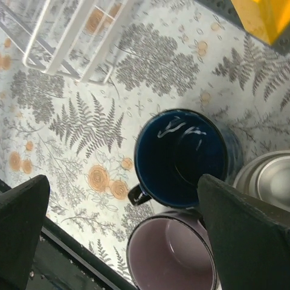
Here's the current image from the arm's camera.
[request] distance from fingertips to the glossy navy mug at (180,160)?
a: 17.5 centimetres
b: 8.1 centimetres
[reply] a
